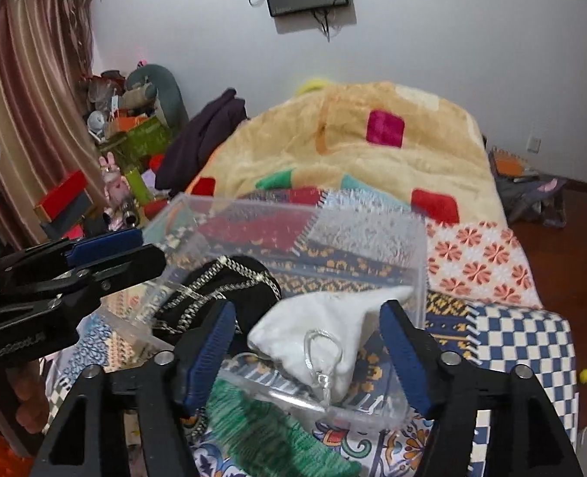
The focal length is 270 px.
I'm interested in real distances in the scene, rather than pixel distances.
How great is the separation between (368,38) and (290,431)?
4.798 feet

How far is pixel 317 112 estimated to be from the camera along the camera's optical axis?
0.597 m

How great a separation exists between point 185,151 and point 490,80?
145.5 cm

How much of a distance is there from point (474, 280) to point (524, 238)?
1.017m

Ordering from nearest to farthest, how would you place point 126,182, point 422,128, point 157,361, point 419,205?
point 157,361
point 419,205
point 422,128
point 126,182

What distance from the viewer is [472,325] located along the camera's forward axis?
0.639 feet

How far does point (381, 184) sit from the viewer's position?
1.511 ft

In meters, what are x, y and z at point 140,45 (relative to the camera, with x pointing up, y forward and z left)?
(1.342, 1.275, 1.087)

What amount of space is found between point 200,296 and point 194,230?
114 mm

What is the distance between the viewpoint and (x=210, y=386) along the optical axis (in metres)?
0.078

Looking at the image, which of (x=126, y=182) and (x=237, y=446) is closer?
(x=237, y=446)

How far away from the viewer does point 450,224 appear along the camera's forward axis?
37.5 cm

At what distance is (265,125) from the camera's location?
2.233ft

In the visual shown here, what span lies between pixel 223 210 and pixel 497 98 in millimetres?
1507

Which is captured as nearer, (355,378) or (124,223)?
(355,378)

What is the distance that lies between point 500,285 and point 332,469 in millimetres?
298

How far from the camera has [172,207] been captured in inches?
10.67

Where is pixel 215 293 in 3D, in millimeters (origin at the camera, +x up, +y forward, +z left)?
(-45, 213, 65)

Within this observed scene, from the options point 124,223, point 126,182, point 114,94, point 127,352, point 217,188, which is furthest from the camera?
point 114,94

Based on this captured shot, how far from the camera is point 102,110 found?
4.695 ft

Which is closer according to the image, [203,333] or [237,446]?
[203,333]

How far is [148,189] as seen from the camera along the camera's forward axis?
1010mm

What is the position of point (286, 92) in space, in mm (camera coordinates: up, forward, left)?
(826, 1362, 48)
